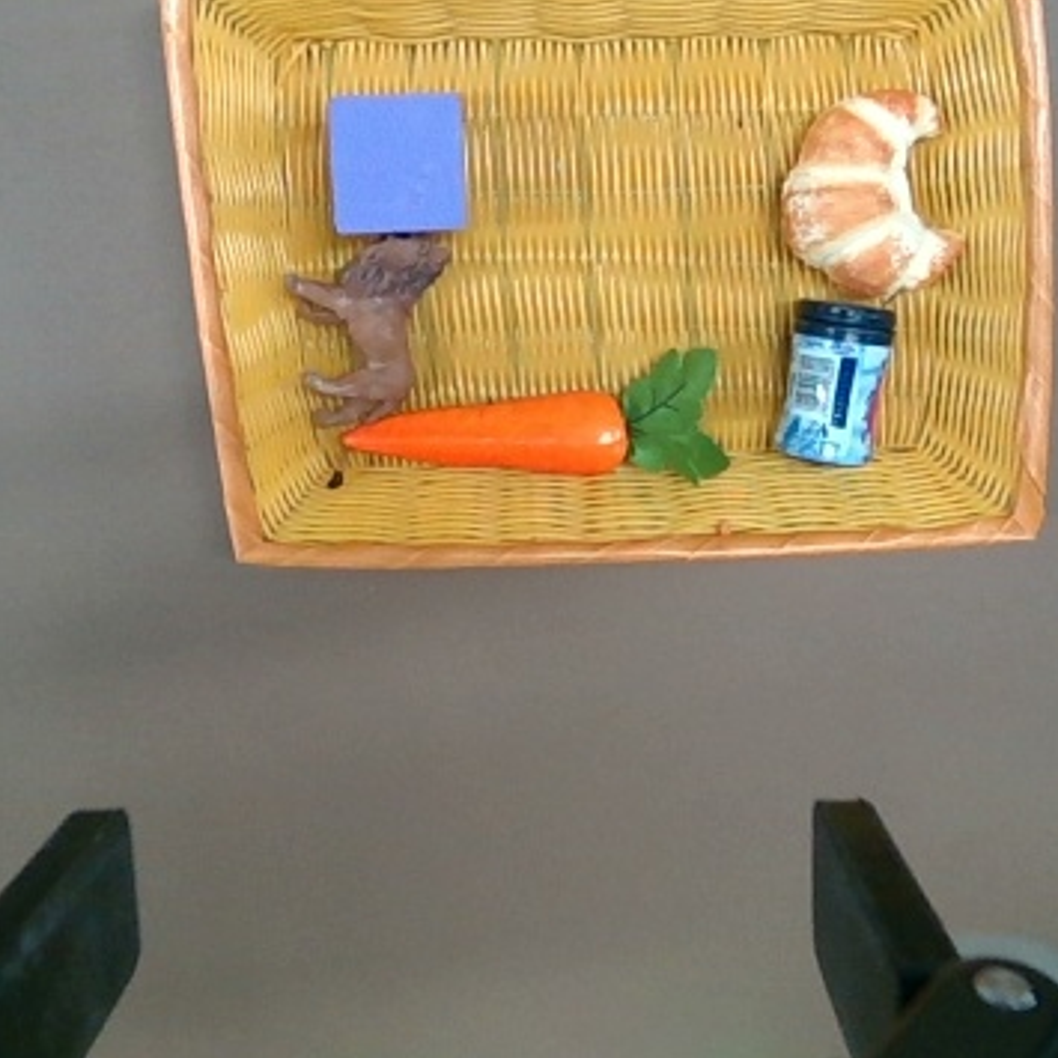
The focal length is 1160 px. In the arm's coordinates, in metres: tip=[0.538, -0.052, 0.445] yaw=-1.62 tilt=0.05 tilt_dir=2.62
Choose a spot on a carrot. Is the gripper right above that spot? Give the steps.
Carrot: pixel (570, 433)
Spot straight below the gripper: (546, 378)
Gap right in the image ~ 0.012 m
Gap up in the image ~ -0.024 m
Image right, in the arm's axes = (cos(yaw), sin(yaw)) = (cos(-1.62), sin(-1.62)) = (-0.049, -0.999)
Image up, in the arm's axes = (-sin(yaw), cos(yaw)) = (0.999, -0.049)
Move = gap right * image right + gap up * image up = 0.012 * (-0.049, -0.999) + (-0.024) * (0.999, -0.049) = (-0.025, -0.011) m
Goal = tip + move = (0.538, -0.052) + (-0.025, -0.011) = (0.513, -0.063) m
Distance to move = sqrt((-0.025)**2 + (-0.011)**2) = 0.027 m
Lined up (within 0.02 m)? 0.027 >= 0.02, so no
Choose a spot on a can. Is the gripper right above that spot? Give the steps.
Can: pixel (841, 344)
Spot straight below the gripper: (546, 378)
Gap right in the image ~ 0.145 m
Gap up in the image ~ 0.020 m
Image right, in the arm's axes = (cos(yaw), sin(yaw)) = (cos(-1.62), sin(-1.62)) = (-0.049, -0.999)
Image up, in the arm's axes = (-sin(yaw), cos(yaw)) = (0.999, -0.049)
Move = gap right * image right + gap up * image up = 0.145 * (-0.049, -0.999) + 0.020 * (0.999, -0.049) = (0.013, -0.146) m
Goal = tip + move = (0.538, -0.052) + (0.013, -0.146) = (0.551, -0.198) m
Distance to move = sqrt(0.013**2 + (-0.146)**2) = 0.147 m
Lined up (within 0.02 m)? 0.147 >= 0.02, so no
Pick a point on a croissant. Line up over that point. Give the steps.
Croissant: pixel (850, 219)
Spot straight below the gripper: (546, 378)
Gap right in the image ~ 0.148 m
Gap up in the image ~ 0.081 m
Image right, in the arm's axes = (cos(yaw), sin(yaw)) = (cos(-1.62), sin(-1.62)) = (-0.049, -0.999)
Image up, in the arm's axes = (-sin(yaw), cos(yaw)) = (0.999, -0.049)
Move = gap right * image right + gap up * image up = 0.148 * (-0.049, -0.999) + 0.081 * (0.999, -0.049) = (0.074, -0.152) m
Goal = tip + move = (0.538, -0.052) + (0.074, -0.152) = (0.612, -0.204) m
Distance to move = sqrt(0.074**2 + (-0.152)**2) = 0.169 m
Lined up before the move (within 0.02 m)? 0.169 >= 0.02, so no
